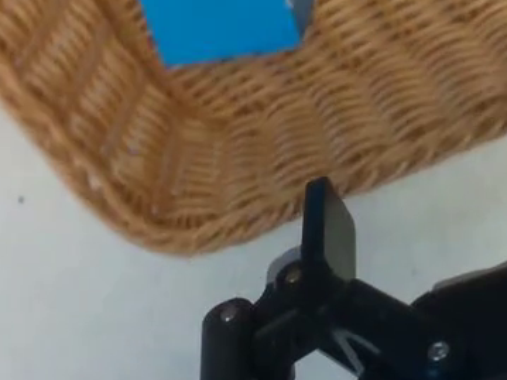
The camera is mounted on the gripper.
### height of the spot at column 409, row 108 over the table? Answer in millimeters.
46 millimeters

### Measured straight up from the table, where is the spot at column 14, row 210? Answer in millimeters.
0 millimeters

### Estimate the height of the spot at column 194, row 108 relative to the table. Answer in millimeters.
16 millimeters

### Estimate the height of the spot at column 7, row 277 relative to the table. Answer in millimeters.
0 millimeters

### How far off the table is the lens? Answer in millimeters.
338 millimeters

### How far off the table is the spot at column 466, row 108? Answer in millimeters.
56 millimeters

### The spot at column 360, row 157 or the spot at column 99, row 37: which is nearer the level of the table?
the spot at column 99, row 37

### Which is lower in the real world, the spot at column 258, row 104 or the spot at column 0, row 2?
the spot at column 258, row 104

